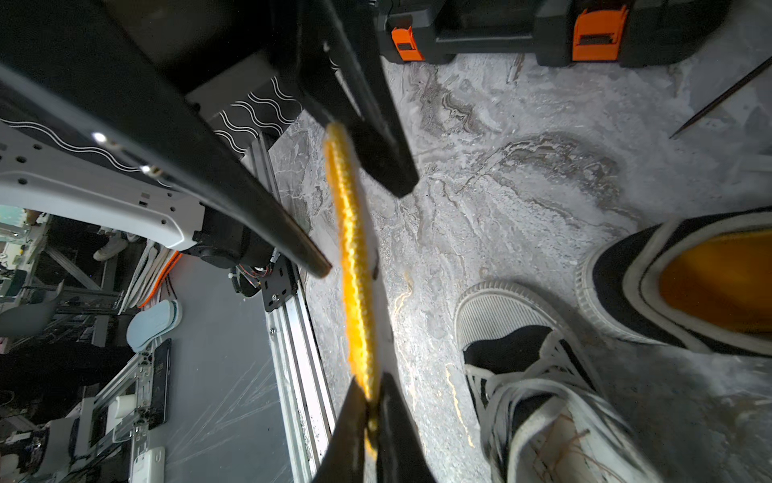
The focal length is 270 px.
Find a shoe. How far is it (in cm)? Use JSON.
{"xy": [561, 403], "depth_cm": 16.3}
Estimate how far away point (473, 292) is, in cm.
25.2
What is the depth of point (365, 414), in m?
0.074
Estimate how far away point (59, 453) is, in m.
0.648
